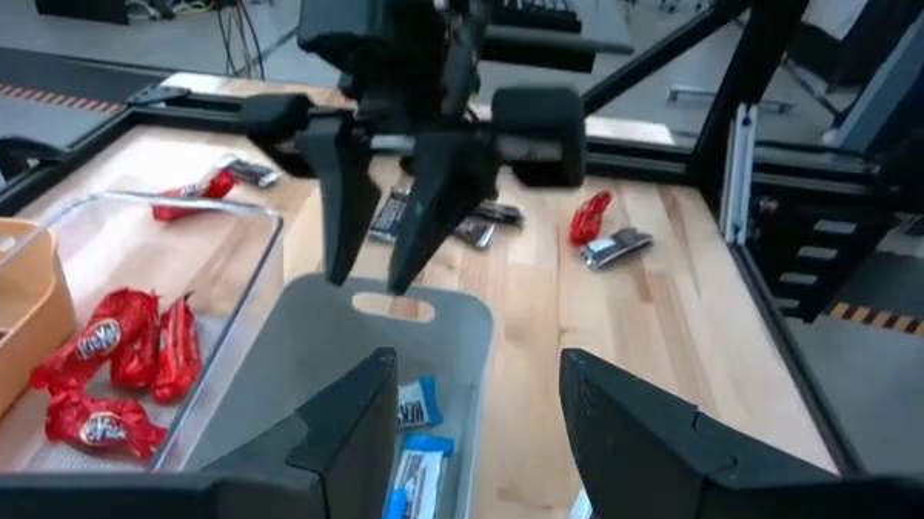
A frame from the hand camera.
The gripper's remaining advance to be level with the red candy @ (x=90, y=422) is 16.0 cm.
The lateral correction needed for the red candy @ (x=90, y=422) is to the left.
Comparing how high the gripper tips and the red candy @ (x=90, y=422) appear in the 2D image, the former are higher.
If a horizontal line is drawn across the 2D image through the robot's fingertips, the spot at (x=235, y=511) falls below it.
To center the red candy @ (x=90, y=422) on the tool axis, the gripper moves 22.4 cm to the left and 13.1 cm down.
